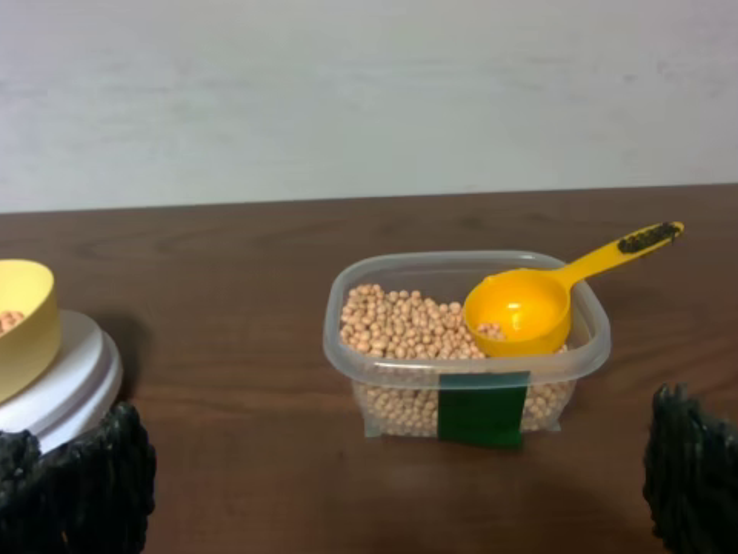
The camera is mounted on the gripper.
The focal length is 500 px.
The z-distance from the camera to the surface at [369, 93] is 22 inches.
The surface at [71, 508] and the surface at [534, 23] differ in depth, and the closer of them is the surface at [71, 508].
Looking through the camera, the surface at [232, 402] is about 14 inches away.
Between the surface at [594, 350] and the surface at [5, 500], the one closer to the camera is the surface at [5, 500].
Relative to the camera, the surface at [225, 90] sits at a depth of 22 inches.
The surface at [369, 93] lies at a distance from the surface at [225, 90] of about 6 inches.
